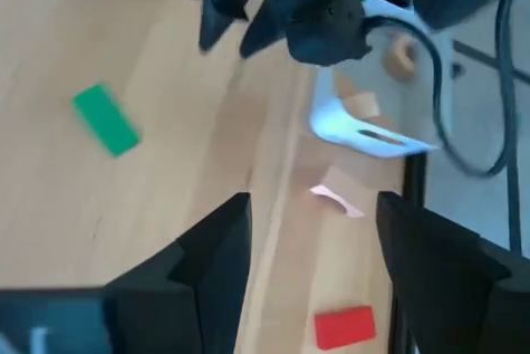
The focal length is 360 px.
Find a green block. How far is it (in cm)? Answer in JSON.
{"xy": [95, 102], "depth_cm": 33.0}
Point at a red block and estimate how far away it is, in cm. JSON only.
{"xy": [345, 327], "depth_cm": 36.1}
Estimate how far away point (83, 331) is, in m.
0.04
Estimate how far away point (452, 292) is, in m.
0.07
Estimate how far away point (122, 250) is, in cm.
32.4
